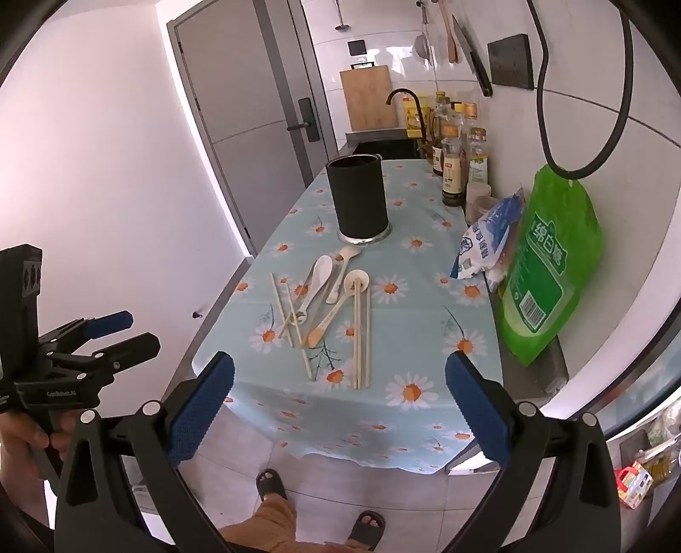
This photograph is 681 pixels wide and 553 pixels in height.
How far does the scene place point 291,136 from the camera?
4.595 feet

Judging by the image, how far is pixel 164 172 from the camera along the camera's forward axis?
129.1 cm

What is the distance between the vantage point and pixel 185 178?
145.8cm

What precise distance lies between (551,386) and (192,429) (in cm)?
35.7

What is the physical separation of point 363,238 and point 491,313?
295 millimetres

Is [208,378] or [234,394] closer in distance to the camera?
[208,378]

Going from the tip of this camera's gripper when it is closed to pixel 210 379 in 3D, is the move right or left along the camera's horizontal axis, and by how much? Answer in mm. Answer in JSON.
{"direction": "left", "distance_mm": 50}

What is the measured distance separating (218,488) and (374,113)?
2079mm

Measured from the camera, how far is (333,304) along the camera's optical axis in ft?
1.395

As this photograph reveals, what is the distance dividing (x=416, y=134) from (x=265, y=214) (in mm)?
1211

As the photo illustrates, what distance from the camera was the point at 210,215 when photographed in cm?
174.4

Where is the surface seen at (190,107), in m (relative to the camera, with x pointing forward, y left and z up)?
(1.285, 1.010, 1.200)

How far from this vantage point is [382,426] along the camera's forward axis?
34.9 centimetres

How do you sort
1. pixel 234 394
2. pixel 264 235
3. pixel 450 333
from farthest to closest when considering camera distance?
pixel 264 235, pixel 234 394, pixel 450 333

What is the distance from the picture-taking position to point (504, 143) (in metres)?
0.371

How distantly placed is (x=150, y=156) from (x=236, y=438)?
66.41 inches

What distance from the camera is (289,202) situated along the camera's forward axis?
5.734 ft

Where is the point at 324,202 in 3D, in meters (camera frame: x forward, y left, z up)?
(0.724, 0.038, 0.227)

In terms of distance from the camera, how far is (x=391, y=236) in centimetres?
53.4

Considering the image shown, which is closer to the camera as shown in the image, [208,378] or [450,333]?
[208,378]

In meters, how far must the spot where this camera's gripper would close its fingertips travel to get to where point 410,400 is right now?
0.203

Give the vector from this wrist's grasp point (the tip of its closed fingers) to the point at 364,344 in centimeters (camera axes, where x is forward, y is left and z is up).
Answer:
(22.8, -3.7, -5.1)

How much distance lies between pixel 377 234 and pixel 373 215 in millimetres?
47

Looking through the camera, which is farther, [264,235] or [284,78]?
[264,235]

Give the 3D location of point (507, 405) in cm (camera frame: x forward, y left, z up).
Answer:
(6.6, -5.6, -4.1)

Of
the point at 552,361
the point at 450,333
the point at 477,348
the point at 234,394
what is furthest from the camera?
the point at 234,394

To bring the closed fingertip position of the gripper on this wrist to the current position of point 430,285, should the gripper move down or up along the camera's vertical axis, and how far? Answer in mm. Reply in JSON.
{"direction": "up", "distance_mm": 32}
